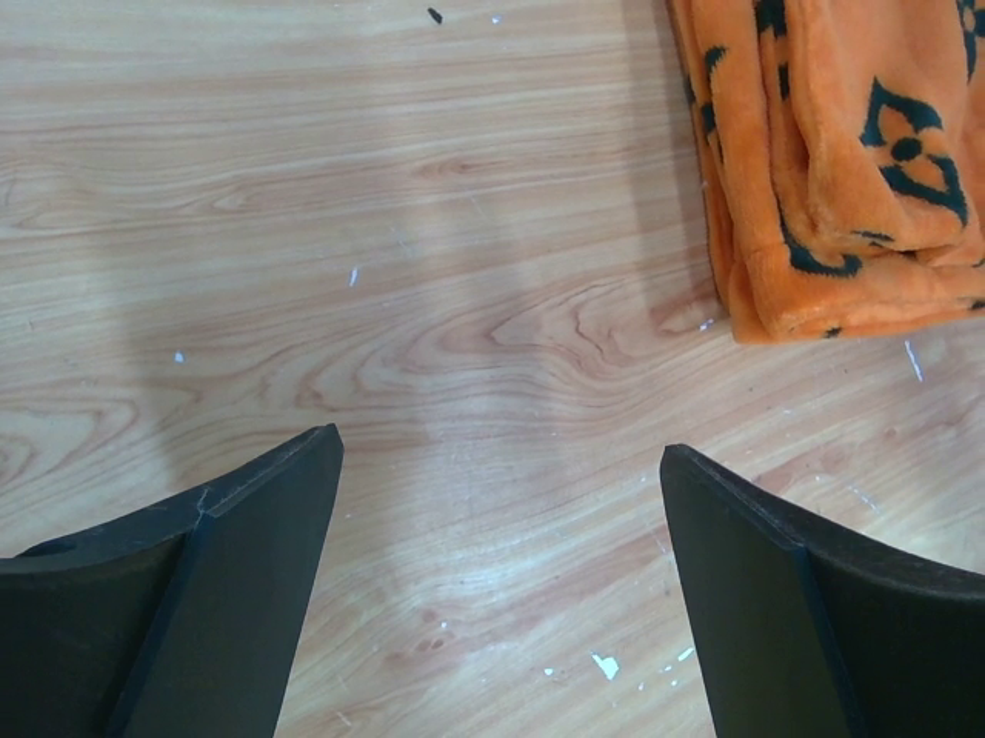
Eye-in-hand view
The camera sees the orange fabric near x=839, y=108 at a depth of twenty-three centimetres.
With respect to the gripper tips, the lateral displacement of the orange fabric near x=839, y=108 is thirteen centimetres to the right.
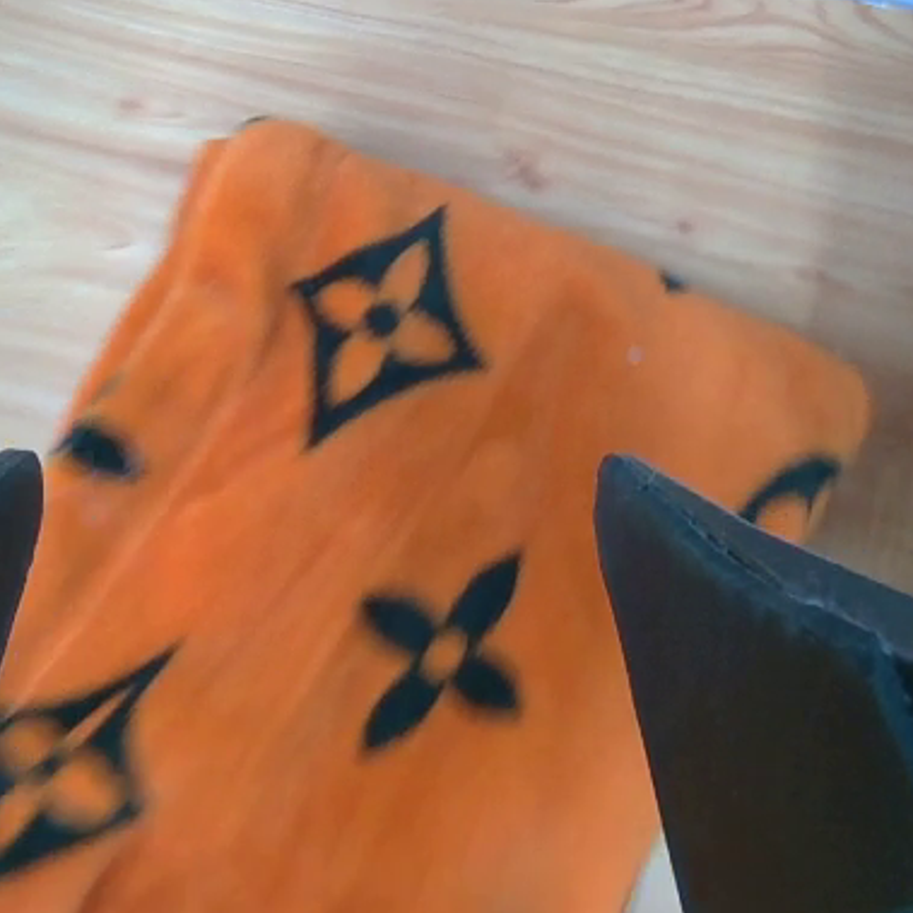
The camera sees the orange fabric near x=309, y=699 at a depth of twenty-four centimetres.
